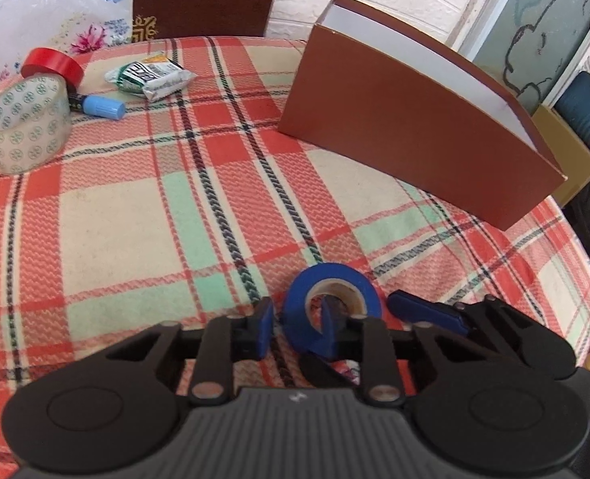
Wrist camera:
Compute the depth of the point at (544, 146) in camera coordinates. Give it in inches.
9.4 in
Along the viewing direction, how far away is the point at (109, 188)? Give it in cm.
17.5 cm
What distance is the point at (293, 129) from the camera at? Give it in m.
0.243 m
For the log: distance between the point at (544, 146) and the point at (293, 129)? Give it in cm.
28.4 cm
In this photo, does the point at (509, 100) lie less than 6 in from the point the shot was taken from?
no
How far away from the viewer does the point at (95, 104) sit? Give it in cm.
19.7 cm
